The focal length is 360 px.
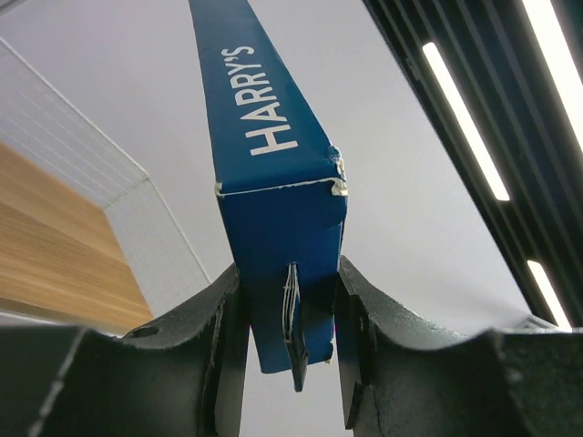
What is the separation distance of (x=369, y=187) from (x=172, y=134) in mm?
352

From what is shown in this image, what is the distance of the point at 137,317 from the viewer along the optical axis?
33.9 centimetres

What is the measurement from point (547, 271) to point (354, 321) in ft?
10.39

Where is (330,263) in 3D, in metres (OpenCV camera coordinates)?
(0.011, 0.014, 0.118)

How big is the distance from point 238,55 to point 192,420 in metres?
0.14

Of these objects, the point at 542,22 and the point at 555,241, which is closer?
the point at 542,22

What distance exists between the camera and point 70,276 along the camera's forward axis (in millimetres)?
281

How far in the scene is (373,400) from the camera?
0.07m

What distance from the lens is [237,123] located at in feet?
0.37

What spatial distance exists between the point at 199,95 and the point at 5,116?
300 millimetres

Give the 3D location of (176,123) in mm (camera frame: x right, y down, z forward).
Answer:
(-193, -155, 570)

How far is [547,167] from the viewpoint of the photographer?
2067 millimetres

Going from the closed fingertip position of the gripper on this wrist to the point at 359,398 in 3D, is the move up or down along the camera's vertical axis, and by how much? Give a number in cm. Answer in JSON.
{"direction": "down", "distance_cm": 2.5}

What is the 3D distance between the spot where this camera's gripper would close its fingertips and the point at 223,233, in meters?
0.48

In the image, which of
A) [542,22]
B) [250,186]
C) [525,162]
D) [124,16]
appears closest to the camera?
[250,186]

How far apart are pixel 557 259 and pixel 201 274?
9.305 feet

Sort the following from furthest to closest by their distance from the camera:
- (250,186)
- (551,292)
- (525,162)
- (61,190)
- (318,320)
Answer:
1. (551,292)
2. (525,162)
3. (61,190)
4. (318,320)
5. (250,186)

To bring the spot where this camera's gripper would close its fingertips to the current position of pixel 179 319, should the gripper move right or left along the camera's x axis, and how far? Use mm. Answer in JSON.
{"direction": "left", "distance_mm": 26}

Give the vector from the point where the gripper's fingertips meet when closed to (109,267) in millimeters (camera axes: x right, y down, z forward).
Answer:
(-186, 29, 206)

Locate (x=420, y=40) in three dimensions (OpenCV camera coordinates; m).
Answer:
(0.800, -1.161, 2.289)

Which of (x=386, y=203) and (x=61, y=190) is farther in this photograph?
(x=386, y=203)

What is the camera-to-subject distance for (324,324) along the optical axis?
141mm

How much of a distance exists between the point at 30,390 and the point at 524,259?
3.26 m

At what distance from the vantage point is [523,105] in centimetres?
193.5

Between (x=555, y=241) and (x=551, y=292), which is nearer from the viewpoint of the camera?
(x=555, y=241)

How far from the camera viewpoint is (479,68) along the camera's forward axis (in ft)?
6.66

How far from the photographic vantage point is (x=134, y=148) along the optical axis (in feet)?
1.84
